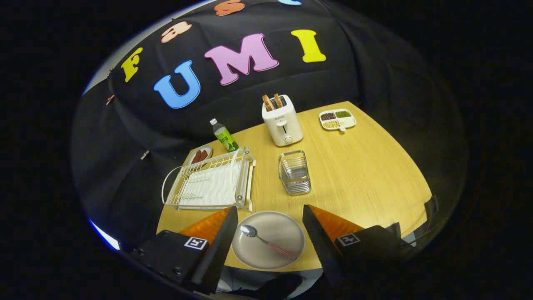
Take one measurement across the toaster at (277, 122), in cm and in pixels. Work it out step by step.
Real size ≈ 11.6 cm
Endpoints: (266, 127), (296, 115)
Size in the image = √((296 − 266)² + (127 − 115)²) = 32 px
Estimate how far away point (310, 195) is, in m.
0.342
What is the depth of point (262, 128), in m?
0.723
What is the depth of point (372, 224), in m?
0.208
